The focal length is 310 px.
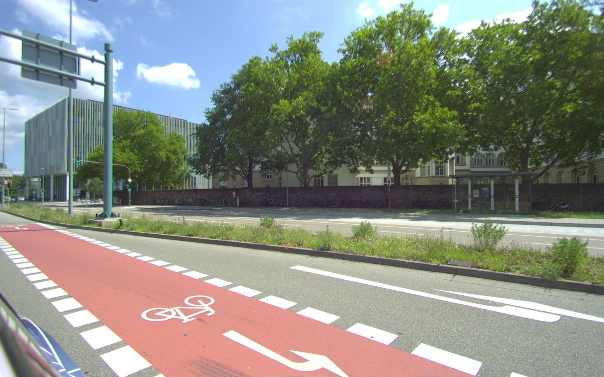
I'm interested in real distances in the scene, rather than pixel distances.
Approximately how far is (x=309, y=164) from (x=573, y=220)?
84.1 feet

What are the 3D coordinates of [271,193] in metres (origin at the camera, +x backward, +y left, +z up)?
(-36.40, 3.03, -0.69)

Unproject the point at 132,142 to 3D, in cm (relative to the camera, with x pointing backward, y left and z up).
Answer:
(-5234, 2754, 722)

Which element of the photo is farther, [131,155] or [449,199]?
[131,155]

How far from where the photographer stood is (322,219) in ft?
72.5

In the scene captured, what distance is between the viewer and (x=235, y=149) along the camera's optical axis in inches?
1357

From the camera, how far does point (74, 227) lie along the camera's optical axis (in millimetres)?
13166

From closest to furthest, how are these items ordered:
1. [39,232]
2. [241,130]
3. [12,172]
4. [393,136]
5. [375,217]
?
[39,232] → [375,217] → [393,136] → [241,130] → [12,172]

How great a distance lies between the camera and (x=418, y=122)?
22806mm

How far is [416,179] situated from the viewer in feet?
189

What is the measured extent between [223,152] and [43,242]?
25358 mm

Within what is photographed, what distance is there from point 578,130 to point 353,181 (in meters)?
24.2

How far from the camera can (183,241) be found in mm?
9190

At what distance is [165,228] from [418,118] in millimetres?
18937

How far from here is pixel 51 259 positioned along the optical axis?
7.04m

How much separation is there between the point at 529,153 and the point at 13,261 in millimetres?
34156

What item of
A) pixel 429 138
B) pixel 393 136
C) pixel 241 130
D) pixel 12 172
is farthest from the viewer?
pixel 12 172

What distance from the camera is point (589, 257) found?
4.73m

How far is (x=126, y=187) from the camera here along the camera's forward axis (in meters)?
45.2

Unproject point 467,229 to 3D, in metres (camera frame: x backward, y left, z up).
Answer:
(-14.61, -7.93, -1.91)

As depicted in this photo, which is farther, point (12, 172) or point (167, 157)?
point (167, 157)

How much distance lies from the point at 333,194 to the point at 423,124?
12.7m

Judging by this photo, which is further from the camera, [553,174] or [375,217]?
[553,174]
